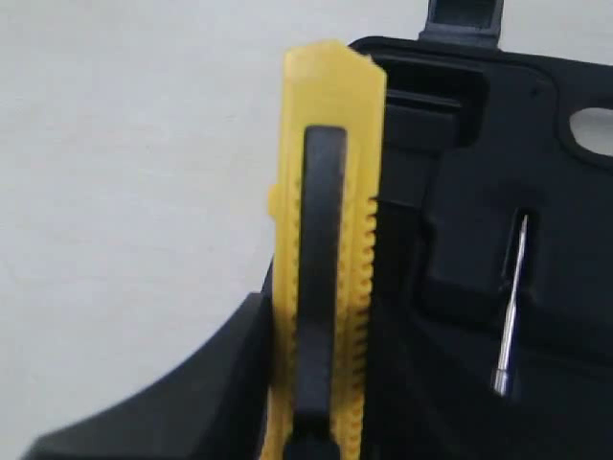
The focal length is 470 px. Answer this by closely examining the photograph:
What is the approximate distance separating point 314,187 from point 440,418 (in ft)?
0.180

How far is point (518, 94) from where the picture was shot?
0.587 ft

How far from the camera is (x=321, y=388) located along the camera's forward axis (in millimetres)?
109

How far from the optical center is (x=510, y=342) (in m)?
0.153

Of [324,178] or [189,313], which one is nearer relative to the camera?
[324,178]

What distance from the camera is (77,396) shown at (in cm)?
18.5

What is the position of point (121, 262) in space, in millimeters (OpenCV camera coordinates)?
(-80, 22, 207)

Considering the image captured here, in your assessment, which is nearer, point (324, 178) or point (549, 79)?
point (324, 178)

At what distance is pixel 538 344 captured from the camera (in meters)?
0.153

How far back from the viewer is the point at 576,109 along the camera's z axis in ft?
0.565

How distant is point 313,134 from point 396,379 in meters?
0.053

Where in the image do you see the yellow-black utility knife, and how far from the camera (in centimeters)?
[320, 287], 10.7 centimeters

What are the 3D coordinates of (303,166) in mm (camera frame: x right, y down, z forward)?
(-1, -10, 105)

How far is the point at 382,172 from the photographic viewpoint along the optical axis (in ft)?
0.606

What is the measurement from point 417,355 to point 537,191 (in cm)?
10.5

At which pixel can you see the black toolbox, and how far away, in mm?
(478, 144), 177 mm

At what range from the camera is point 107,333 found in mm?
195

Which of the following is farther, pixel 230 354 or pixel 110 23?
pixel 110 23

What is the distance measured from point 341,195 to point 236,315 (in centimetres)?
3.5
